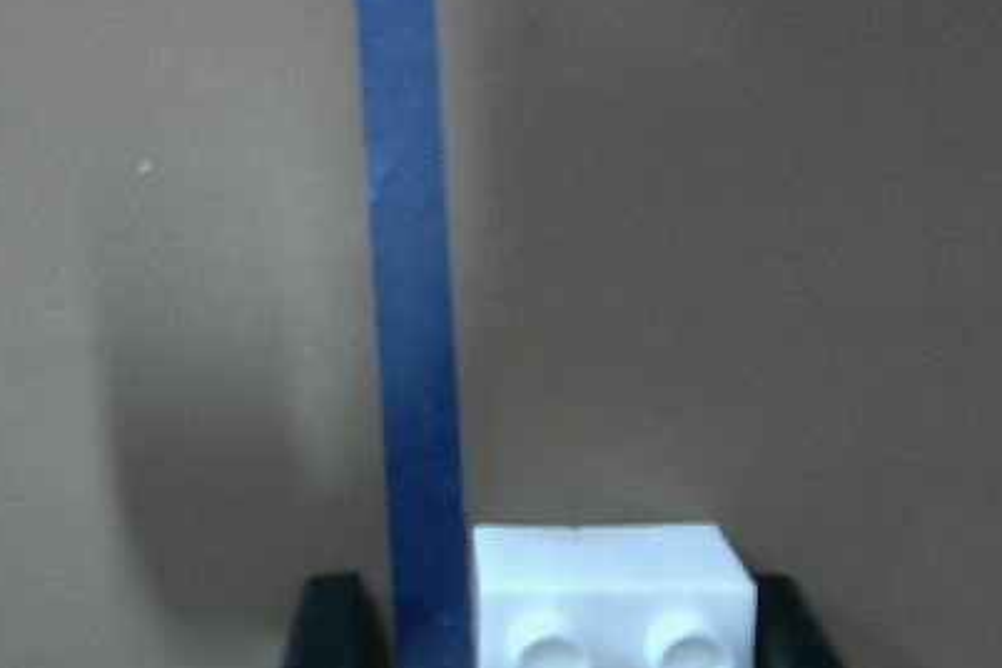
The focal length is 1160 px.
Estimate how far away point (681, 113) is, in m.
0.150
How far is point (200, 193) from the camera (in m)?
0.151
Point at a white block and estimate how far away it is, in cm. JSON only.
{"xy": [616, 631], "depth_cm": 13.4}
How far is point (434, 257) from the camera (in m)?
0.151
